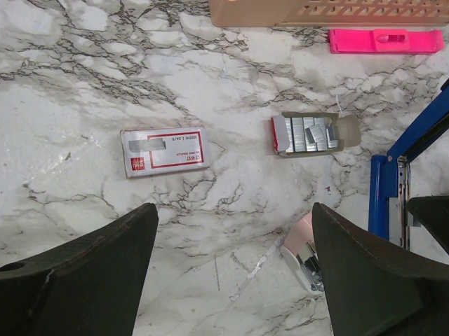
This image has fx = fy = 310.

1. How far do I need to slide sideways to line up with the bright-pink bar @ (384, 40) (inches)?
Right by 6.4 inches
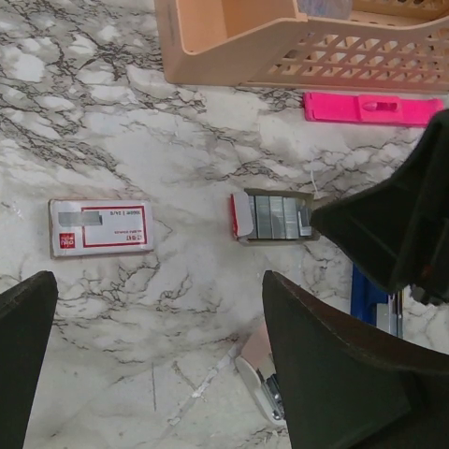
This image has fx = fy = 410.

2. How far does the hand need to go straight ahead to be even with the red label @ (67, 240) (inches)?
Around 3.2 inches
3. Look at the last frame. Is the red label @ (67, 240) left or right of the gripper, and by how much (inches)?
Left by 2.5 inches
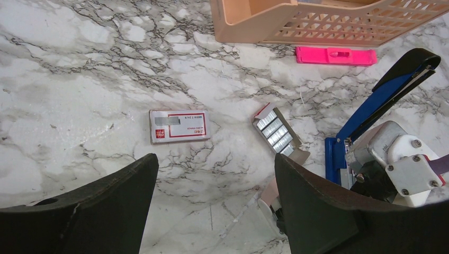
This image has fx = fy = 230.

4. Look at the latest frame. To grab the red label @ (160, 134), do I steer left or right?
Left
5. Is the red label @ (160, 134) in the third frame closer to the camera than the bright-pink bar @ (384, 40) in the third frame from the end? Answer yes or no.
Yes
